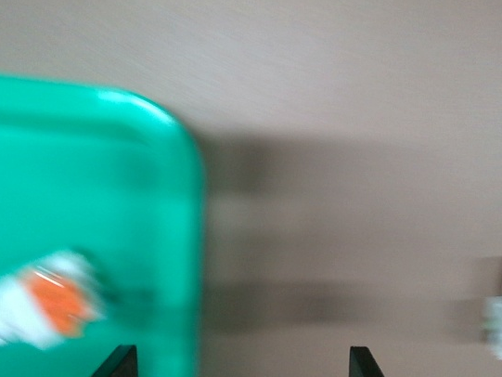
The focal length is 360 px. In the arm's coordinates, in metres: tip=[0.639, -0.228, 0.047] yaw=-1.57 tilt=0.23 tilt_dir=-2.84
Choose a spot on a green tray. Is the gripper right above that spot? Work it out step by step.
Green tray: pixel (90, 169)
Where the gripper would land: (243, 293)
Gap right in the image ≈ -0.078 m
Gap up in the image ≈ 0.077 m
Image right, in the arm's axes = (cos(yaw), sin(yaw)) = (cos(-1.57), sin(-1.57)) = (0.001, -1.000)
Image up, in the arm's axes = (-sin(yaw), cos(yaw)) = (1.000, 0.001)
Move = gap right · image right + gap up · image up = -0.078 · (0.001, -1.000) + 0.077 · (1.000, 0.001) = (0.077, 0.078) m
Target = tip + move = (0.639, -0.228) + (0.077, 0.078) = (0.716, -0.150) m
Distance to move = √(0.077² + 0.078²) = 0.110 m
Lined up (within 0.02 m)? 0.110 ≥ 0.02, so no
